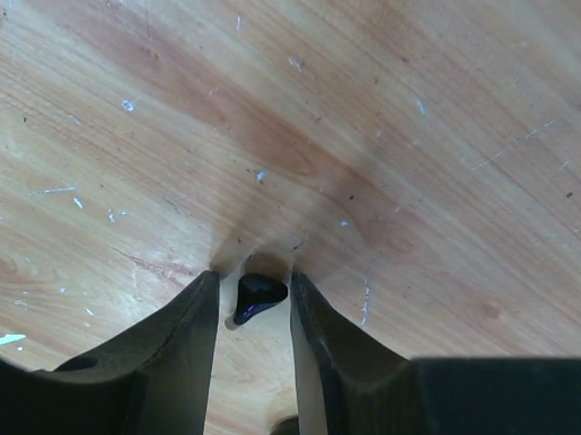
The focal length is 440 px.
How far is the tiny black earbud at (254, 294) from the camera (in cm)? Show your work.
Physical span ~ 1.3 cm
Endpoints: (244, 276), (263, 311)
Apparent span = sqrt((263 - 244)**2 + (311 - 276)**2) = 40 px
Distance = focal length * physical span / apparent span = 440 * 1.3 / 40 = 14.3 cm
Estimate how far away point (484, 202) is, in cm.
12.3
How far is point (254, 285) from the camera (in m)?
0.145
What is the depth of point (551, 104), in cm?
10.4
